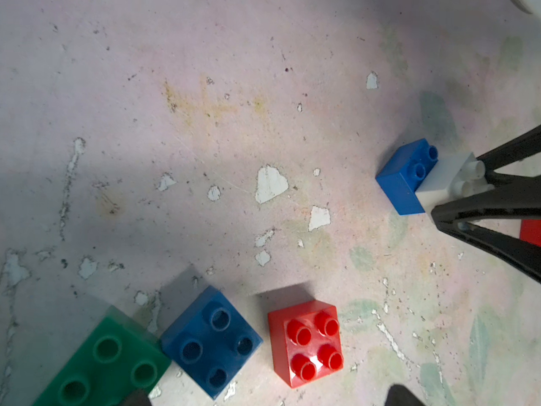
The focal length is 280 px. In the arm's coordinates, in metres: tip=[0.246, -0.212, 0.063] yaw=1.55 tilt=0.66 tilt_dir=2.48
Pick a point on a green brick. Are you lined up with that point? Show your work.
Green brick: at (120, 361)
Going straight down, the gripper lands at: (239, 358)
Gap right in the picture: about -0.045 m
Gap up in the picture: about 0.005 m
Picture right, in the arm's axes = (cos(yaw), sin(yaw)) = (cos(1.55), sin(1.55)) = (0.021, 1.000)
Picture up, in the arm's axes = (-sin(yaw), cos(yaw)) = (-1.000, 0.021)
Move = gap right * picture right + gap up * picture up = -0.045 * (0.021, 1.000) + 0.005 * (-1.000, 0.021) = (-0.006, -0.045) m
Goal = tip + move = (0.246, -0.212) + (-0.006, -0.045) = (0.240, -0.257) m
Length of the move = sqrt((-0.006)^2 + (-0.045)^2) = 0.045 m
Lined up (within 0.02 m)? 0.045 >= 0.02, so no
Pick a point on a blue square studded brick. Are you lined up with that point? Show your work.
Blue square studded brick: at (210, 340)
Going straight down, the gripper lands at: (239, 358)
Gap right in the picture: about -0.012 m
Gap up in the picture: about 0.008 m
Picture right, in the arm's axes = (cos(yaw), sin(yaw)) = (cos(1.55), sin(1.55)) = (0.021, 1.000)
Picture up, in the arm's axes = (-sin(yaw), cos(yaw)) = (-1.000, 0.021)
Move = gap right * picture right + gap up * picture up = -0.012 * (0.021, 1.000) + 0.008 * (-1.000, 0.021) = (-0.008, -0.012) m
Goal = tip + move = (0.246, -0.212) + (-0.008, -0.012) = (0.238, -0.224) m
Length of the move = sqrt((-0.008)^2 + (-0.012)^2) = 0.014 m
Lined up (within 0.02 m)? 0.014 < 0.02, so yes
